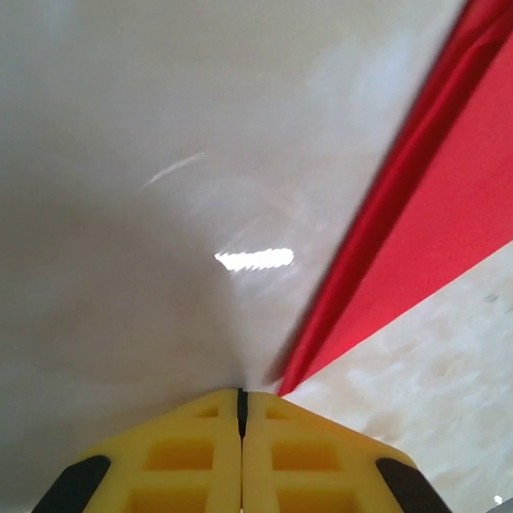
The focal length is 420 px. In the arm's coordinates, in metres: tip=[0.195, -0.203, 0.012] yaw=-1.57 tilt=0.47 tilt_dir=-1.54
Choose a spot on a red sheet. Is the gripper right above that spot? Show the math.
Red sheet: at (487, 157)
Going straight down, the gripper lands at: (238, 406)
Error right in the image ≈ 0.061 m
Error up in the image ≈ 0.052 m
Image right, in the arm's axes = (cos(yaw), sin(yaw)) = (cos(-1.57), sin(-1.57)) = (0.001, -1.000)
Image up, in the arm's axes = (-sin(yaw), cos(yaw)) = (1.000, 0.001)
Move = error right × image right + error up × image up = 0.061 × (0.001, -1.000) + 0.052 × (1.000, 0.001) = (0.052, -0.061) m
Goal = tip + move = (0.195, -0.203) + (0.052, -0.061) = (0.247, -0.264) m
Length of the move = √(0.052² + (-0.061)²) = 0.080 m
Lined up (within 0.02 m)? 0.080 ≥ 0.02, so no
